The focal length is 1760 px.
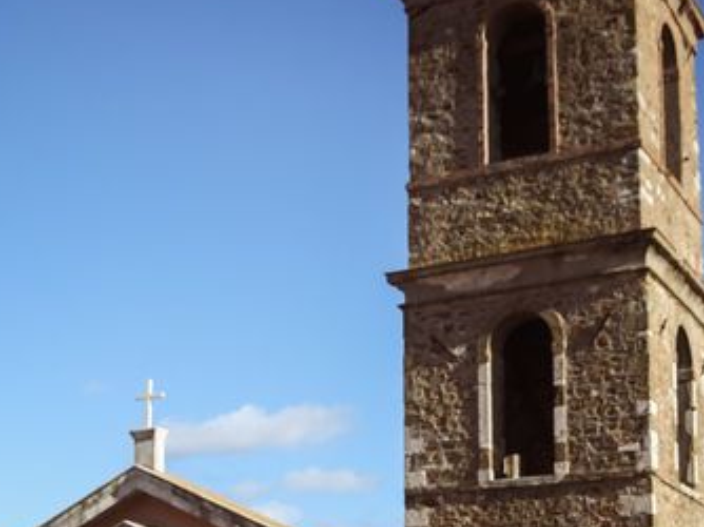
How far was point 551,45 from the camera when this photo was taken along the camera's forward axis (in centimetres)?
2398

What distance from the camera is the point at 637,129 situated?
23.1 m

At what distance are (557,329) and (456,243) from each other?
6.77 feet

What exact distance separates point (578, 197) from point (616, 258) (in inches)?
44.5

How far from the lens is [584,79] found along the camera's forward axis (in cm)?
2371

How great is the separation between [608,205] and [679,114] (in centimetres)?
328

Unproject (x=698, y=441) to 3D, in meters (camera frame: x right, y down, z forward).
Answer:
(4.73, 2.43, 24.17)

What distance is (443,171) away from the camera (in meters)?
24.4

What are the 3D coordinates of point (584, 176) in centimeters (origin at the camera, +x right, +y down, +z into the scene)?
(306, -115, 2329)

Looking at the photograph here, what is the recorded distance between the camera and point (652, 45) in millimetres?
24368

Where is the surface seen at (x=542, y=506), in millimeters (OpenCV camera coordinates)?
(2417, 3086, 22378)

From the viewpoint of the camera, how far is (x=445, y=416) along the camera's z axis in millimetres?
23371

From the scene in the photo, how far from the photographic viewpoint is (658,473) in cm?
2198

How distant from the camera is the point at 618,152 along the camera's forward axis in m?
23.1

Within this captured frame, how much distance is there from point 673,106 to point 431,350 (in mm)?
5403

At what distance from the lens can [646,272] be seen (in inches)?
882

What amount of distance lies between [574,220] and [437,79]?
10.1 ft

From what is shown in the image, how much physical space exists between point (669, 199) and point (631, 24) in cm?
257
